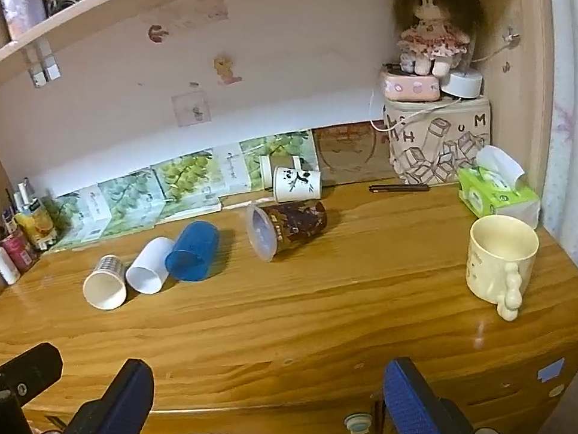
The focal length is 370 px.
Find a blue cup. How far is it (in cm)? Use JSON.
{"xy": [189, 259], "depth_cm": 56.0}
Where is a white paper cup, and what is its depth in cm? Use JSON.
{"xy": [146, 275], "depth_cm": 56.4}
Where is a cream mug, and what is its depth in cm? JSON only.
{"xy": [502, 261], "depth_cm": 35.2}
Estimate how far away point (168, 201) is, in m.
0.837
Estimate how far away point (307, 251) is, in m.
0.574
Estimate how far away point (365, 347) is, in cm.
40.7
